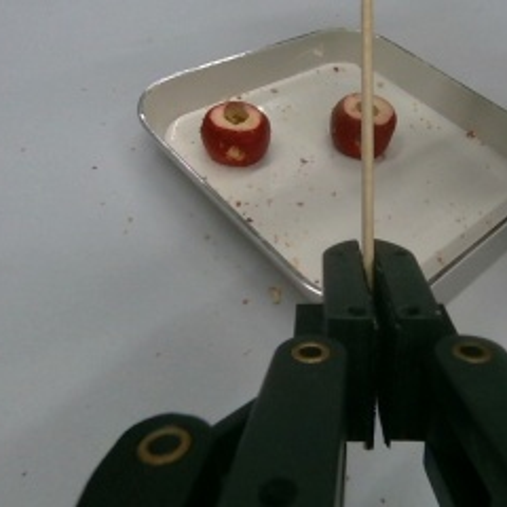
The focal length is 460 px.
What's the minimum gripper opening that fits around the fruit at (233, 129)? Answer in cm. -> 2.8
